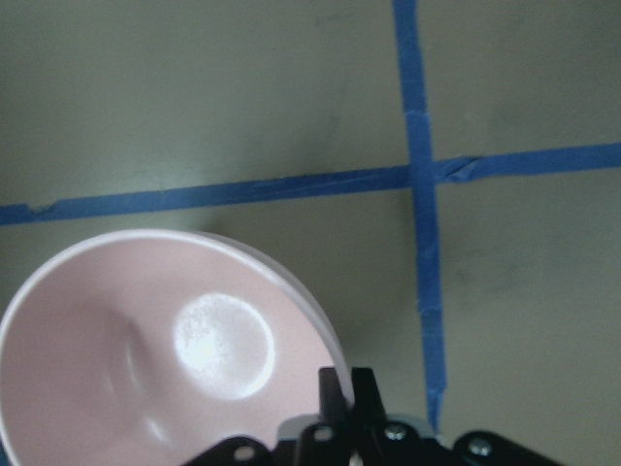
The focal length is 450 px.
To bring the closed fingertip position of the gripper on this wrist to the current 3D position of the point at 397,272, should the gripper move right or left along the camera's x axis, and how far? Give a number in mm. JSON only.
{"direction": "right", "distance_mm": 26}

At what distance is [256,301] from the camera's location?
0.180 metres

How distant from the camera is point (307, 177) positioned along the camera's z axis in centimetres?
19.9

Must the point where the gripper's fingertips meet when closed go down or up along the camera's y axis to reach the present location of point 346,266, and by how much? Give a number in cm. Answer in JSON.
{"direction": "up", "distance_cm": 4.3}

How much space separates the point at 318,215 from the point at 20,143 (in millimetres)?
147

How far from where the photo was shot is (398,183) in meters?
0.195

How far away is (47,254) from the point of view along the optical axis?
22.4 cm

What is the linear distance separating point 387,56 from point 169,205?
0.117 meters

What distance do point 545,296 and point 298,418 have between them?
0.128 m

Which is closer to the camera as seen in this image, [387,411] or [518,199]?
[518,199]

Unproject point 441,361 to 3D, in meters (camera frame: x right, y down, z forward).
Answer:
(0.060, 0.059, 0.207)

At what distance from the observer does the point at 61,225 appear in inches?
8.64

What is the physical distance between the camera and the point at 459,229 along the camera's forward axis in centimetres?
19.5

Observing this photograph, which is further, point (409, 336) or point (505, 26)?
point (409, 336)

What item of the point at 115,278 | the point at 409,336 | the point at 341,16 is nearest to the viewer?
the point at 115,278

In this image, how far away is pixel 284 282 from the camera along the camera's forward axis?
0.137m

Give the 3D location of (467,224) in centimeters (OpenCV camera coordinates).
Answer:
(6.7, -0.4, 19.4)

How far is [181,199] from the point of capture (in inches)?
8.23

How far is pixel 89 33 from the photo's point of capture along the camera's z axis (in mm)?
200

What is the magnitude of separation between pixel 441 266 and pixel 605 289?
69mm

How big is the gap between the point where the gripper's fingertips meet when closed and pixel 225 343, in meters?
0.056

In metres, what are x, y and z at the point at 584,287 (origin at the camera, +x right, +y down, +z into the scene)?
(0.117, 0.023, 0.192)

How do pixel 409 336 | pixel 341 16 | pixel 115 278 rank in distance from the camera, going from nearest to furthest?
pixel 115 278, pixel 341 16, pixel 409 336

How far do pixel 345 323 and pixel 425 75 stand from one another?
0.114 metres

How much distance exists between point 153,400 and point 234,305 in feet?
0.169

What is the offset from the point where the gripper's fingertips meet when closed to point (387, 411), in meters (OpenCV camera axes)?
(0.024, 0.027, 0.056)
